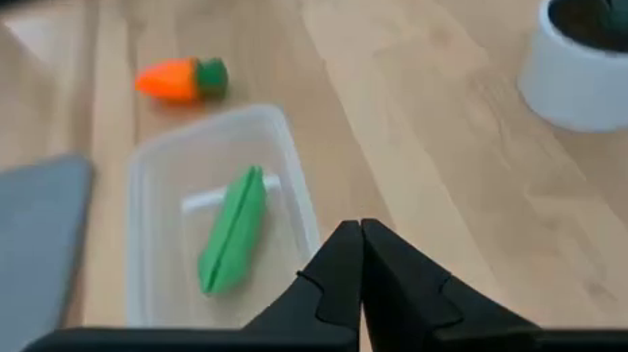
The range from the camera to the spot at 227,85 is 400 millimetres.
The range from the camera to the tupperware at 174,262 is 314 millimetres.
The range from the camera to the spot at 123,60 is 453 millimetres.
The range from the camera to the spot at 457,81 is 359 millimetres.
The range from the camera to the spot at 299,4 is 451 millimetres.
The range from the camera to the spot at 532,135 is 319 millimetres.
